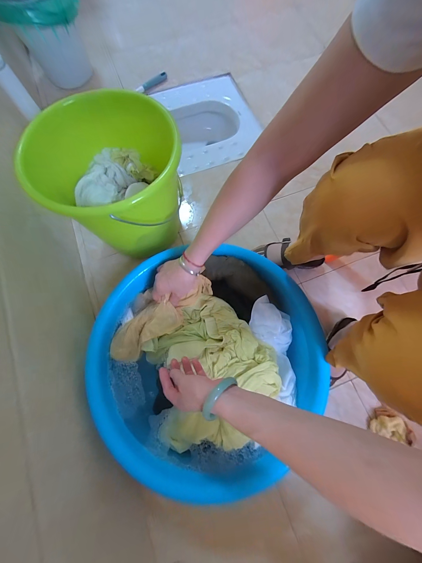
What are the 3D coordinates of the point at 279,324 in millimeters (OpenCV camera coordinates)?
(158, 99, 491)

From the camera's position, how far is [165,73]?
86.6 cm

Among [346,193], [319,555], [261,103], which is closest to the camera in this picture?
[346,193]

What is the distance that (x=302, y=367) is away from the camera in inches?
18.83

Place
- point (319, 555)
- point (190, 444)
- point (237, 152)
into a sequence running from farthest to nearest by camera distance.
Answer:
point (237, 152) > point (319, 555) > point (190, 444)

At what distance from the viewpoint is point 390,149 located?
20.4cm

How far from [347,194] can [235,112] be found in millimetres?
941

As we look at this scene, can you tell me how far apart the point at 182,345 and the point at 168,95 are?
0.986m

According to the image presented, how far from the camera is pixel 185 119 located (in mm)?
898

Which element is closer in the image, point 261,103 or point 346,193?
point 346,193

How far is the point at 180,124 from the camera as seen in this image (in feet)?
2.958

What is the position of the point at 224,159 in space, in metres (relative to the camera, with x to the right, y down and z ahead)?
(0.051, -0.458, 0.802)

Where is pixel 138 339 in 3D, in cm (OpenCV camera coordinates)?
(-16.4, 13.1, 48.3)

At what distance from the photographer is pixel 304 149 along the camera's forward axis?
0.870 feet

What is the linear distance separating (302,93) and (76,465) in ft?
2.121

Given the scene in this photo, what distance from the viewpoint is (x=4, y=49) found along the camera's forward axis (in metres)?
0.774

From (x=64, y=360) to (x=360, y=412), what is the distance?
751 mm

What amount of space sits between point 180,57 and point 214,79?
6.33 inches

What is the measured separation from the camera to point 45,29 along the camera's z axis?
65.1 cm

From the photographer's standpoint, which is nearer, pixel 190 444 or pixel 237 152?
pixel 190 444

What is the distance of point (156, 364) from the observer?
479mm

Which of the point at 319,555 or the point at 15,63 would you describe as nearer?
the point at 319,555

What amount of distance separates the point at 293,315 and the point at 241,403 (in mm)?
299
